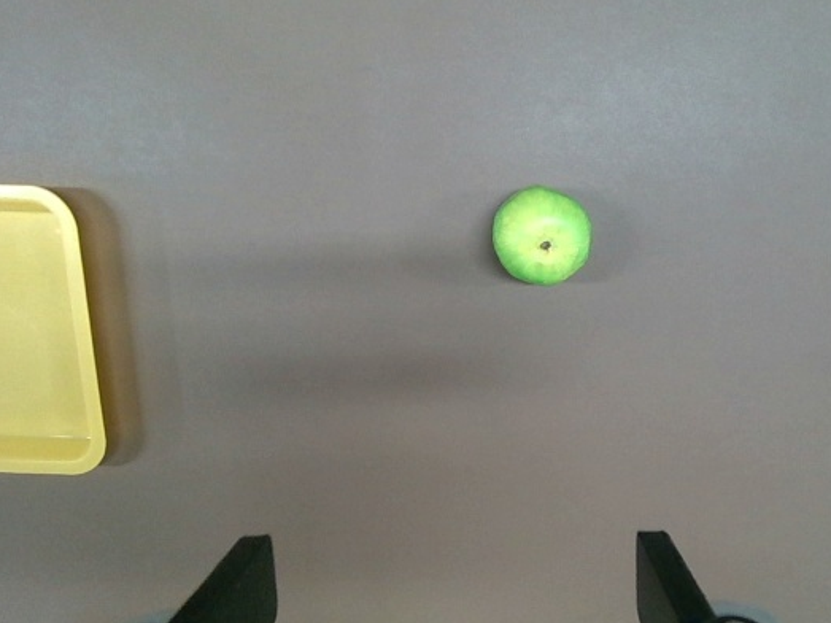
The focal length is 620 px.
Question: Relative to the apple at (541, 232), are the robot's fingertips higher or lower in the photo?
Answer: Lower.

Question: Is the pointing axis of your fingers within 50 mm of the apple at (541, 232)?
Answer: No.

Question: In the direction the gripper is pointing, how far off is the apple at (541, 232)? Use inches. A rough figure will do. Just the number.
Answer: 12

